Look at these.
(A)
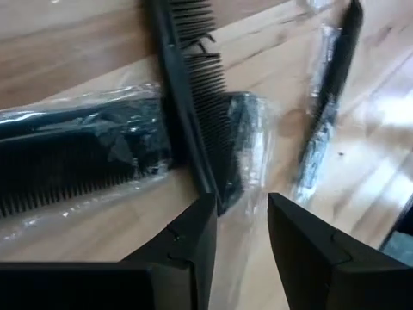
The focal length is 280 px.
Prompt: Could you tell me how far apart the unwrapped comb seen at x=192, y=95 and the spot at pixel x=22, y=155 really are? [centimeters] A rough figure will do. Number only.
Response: 6

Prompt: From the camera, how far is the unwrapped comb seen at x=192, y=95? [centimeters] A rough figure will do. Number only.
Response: 11

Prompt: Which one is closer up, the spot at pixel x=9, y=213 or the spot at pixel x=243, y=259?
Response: spot at pixel x=9, y=213

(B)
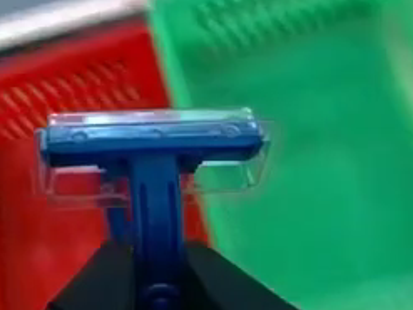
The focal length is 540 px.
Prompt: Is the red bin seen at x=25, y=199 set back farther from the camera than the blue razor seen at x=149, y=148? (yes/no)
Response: yes

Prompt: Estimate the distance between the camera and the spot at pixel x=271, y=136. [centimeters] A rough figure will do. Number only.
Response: 27

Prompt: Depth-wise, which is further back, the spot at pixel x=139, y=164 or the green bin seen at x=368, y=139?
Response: green bin seen at x=368, y=139

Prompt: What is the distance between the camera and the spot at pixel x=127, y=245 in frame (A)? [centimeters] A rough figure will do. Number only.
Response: 11

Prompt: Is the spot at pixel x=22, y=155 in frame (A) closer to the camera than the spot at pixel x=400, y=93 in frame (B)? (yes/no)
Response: yes

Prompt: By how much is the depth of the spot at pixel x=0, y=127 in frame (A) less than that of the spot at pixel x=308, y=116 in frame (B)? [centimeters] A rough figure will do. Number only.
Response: 19

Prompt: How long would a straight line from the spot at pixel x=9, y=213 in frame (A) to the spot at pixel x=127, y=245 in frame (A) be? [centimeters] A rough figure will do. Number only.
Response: 4

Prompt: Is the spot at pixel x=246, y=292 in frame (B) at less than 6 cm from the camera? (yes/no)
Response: no

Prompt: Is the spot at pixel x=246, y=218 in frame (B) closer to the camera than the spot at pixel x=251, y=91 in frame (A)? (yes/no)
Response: no

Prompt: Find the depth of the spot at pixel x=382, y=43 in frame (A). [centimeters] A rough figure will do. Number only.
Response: 23

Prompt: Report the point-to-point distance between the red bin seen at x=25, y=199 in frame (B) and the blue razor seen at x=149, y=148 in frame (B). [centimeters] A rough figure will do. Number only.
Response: 19

